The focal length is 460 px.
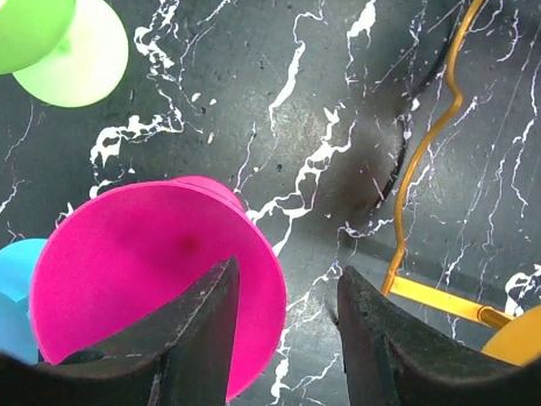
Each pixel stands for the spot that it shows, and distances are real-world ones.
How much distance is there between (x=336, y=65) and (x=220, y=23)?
0.083 metres

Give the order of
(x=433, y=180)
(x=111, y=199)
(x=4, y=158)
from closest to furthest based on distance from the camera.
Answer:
(x=111, y=199) < (x=4, y=158) < (x=433, y=180)

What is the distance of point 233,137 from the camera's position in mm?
312

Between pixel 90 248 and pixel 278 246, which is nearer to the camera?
pixel 90 248

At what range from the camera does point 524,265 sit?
1.126 feet

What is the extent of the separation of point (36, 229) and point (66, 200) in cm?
2.7

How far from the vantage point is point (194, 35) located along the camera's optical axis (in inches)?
11.94

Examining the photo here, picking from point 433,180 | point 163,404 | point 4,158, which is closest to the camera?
point 163,404

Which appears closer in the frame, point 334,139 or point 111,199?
point 111,199

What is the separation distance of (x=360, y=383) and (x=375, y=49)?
27.0 cm

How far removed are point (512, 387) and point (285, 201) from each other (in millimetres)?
284

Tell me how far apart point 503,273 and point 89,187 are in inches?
12.15

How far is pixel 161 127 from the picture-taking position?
1.005 feet

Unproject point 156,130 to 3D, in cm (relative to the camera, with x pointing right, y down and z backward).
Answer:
(-7.5, -4.8, -30.6)

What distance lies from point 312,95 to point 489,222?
165mm

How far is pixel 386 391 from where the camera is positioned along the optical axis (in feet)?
0.222

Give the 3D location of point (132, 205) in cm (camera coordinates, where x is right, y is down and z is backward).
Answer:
(-5.2, 0.1, -17.3)

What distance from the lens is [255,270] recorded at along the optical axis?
182mm

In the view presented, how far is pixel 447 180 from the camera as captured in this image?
0.331 metres

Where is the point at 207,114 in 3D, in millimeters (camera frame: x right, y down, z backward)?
(-42, -59, -309)

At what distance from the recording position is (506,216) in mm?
338

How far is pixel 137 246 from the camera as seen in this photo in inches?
7.43
